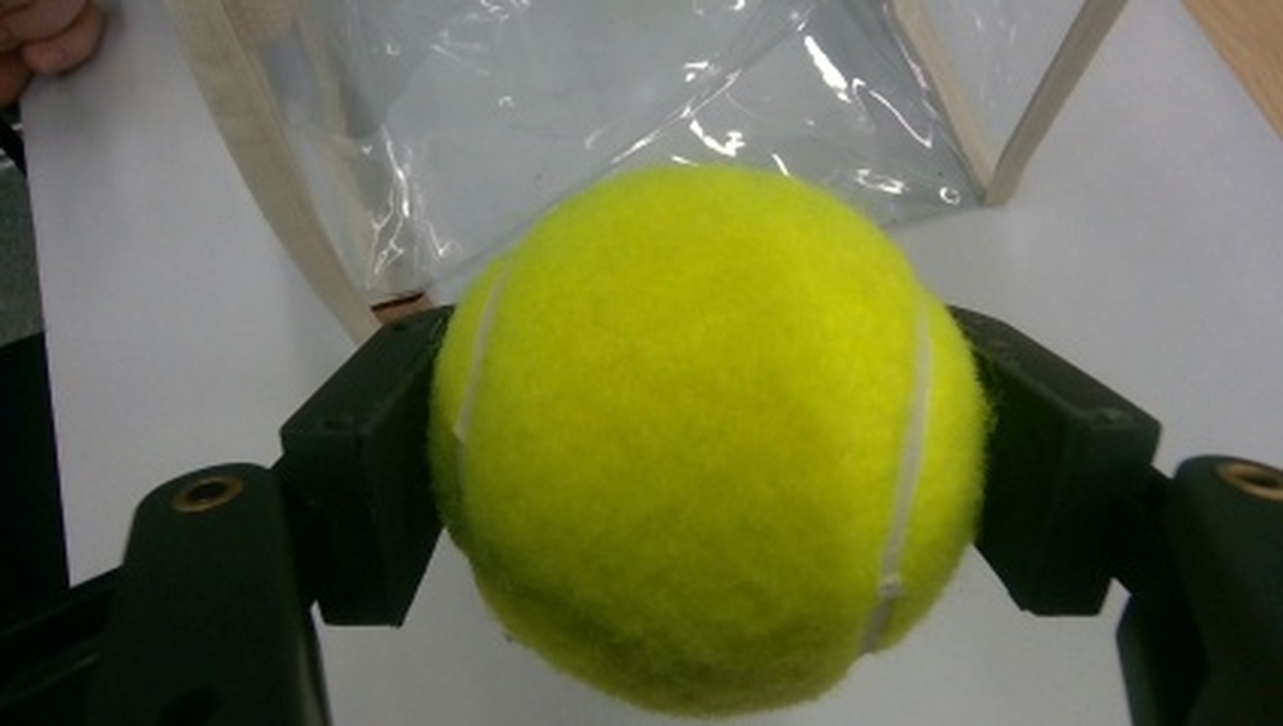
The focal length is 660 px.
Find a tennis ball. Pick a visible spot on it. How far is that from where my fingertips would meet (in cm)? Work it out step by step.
Where the fingertips would meet: pixel (692, 401), depth ≈ 11.2 cm
Tennis ball: pixel (706, 437), depth ≈ 6.6 cm
Forward = object depth − fingertip depth = 6.6 − 11.2 = -4.6 cm
Right of the fingertips ≈ -0.2 cm
Down from the fingertips ≈ 0.1 cm
Total distance = √(forward² + right² + down²) = √((-4.6)² + (-0.2)² + 0.1²) = 4.6 cm
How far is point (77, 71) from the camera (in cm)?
31.2
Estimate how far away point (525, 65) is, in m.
0.29
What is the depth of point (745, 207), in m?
0.08
